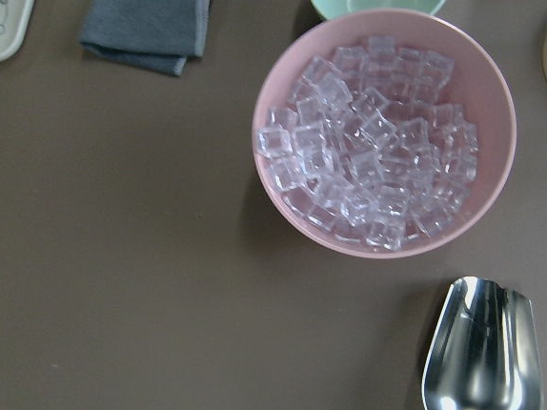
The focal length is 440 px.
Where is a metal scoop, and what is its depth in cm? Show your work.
Position in the image: (483, 398)
Opposite edges: (425, 366), (538, 366)
Size in the image = 538 − 425 = 113 px
Physical size ≈ 9.6 cm
Distance = focal length × physical size / size in the image = 440 × 9.6 / 113 = 37.4 cm
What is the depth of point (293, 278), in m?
0.428
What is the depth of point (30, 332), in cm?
44.3
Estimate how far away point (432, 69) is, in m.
0.378
